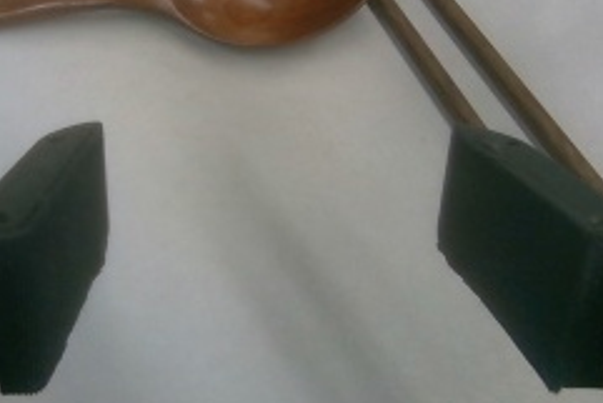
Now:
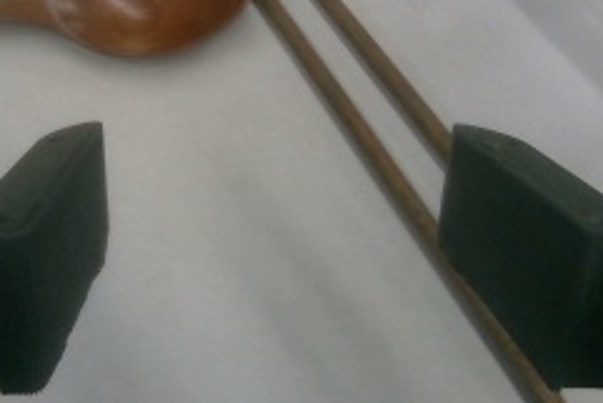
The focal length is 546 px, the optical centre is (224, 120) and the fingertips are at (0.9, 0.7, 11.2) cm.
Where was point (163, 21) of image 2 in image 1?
[277, 12]
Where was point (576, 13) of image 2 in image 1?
out of view
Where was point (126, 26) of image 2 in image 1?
[240, 15]
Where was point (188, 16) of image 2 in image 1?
[306, 8]
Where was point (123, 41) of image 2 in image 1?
[238, 30]
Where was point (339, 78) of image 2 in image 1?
[452, 77]
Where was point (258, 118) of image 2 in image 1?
[370, 115]
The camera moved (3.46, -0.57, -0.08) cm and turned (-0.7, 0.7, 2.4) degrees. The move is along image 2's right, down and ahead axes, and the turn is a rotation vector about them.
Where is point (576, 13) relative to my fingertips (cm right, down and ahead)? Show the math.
Same point in image 1: out of view, so can't triangulate
Depth by eye ≈ 18.9 cm
Right of the camera = (x − centre x) × depth ÷ focal length = (576 − 224) × 18.9 ÷ 546 = 12.2 cm
Down from the camera = (y − centre y) × depth ÷ focal length = (13 − 120) × 18.9 ÷ 546 = -3.7 cm
From the fingertips = (right, down, depth) − fingertips = (12.2, -3.7, 18.9) − (0.9, 0.7, 11.2) = (11.3, -4.4, 7.7) cm
Would the fingertips close on that exact spot? no
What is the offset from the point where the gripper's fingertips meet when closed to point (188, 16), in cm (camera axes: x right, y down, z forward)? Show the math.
Same point in image 1: (306, 8)
Lens distortion: small
With the camera's turn undone = (306, 8) rotated by (0.7, -0.7, -2.4) degrees = (294, -2)
Disparity in x = 294 − 188 = 106 px
Pixels from centre = 294 − 224 = 70 px
Depth = (focal length × move right − pixels from centre × move ahead) ÷ disparity = (546 × 3.46 − 70 × (-0.08)) ÷ 106 = (1889.16 − (-5.6)) ÷ 106 = 1894.76 ÷ 106 = 17.9 cm
Right of the camera = (x − centre x) × depth ÷ focal length = (188 − 224) × 17.9 ÷ 546 = -1.2 cm
Down from the camera = (y − centre y) × depth ÷ focal length = (16 − 120) × 17.9 ÷ 546 = -3.4 cm
From the fingertips = (right, down, depth) − fingertips = (-1.2, -3.4, 17.9) − (0.9, 0.7, 11.2) = (-2.1, -4.1, 6.7) cm
Would the fingertips close on that exact spot? no
